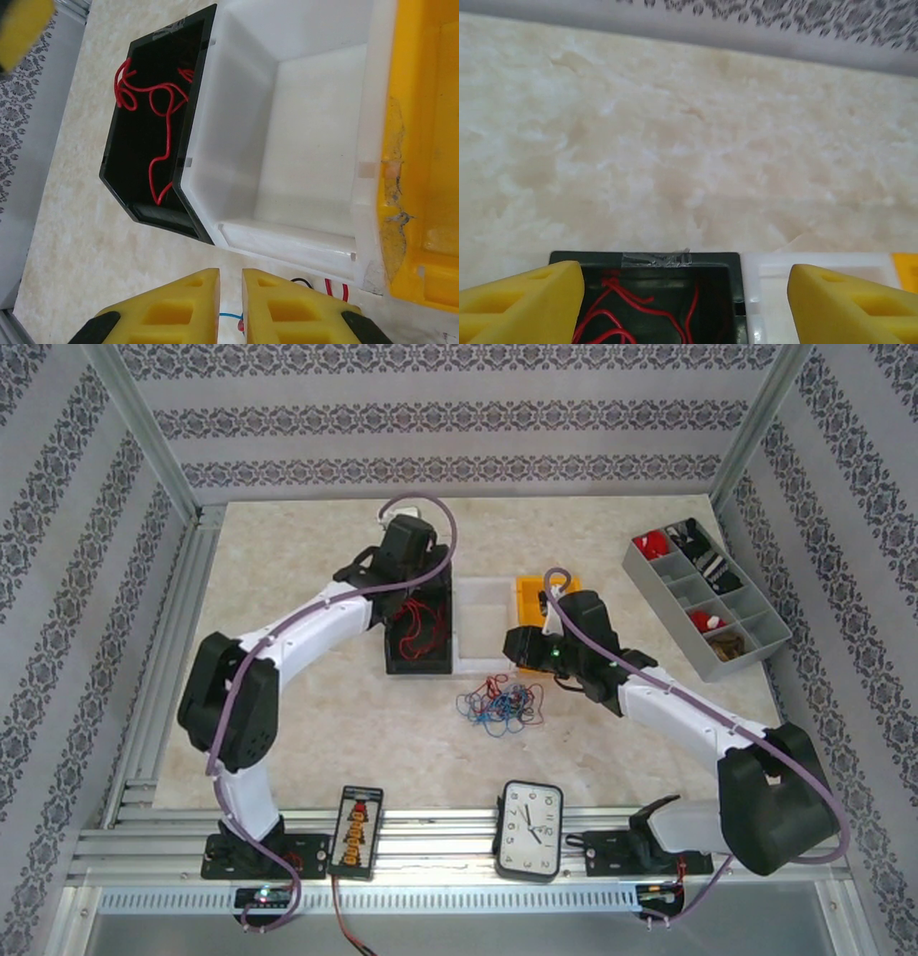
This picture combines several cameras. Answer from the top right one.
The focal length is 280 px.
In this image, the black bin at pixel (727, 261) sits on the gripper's right.
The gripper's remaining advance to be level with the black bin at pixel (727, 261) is 72 mm.
